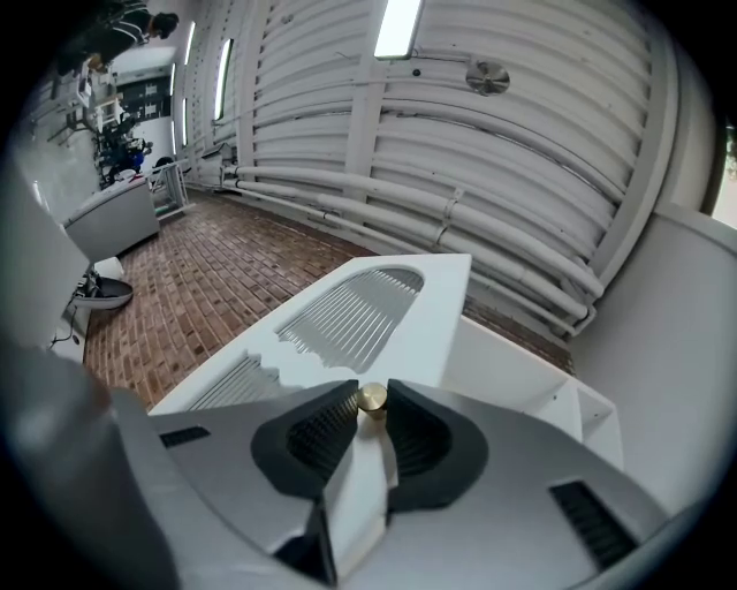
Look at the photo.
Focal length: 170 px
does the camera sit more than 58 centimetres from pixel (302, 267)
yes
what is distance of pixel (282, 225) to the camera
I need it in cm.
134.5 centimetres
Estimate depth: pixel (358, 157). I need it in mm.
1080 millimetres
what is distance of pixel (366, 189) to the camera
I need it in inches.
37.4 inches
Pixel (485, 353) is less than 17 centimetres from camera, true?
no
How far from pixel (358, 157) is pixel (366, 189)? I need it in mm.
408 millimetres
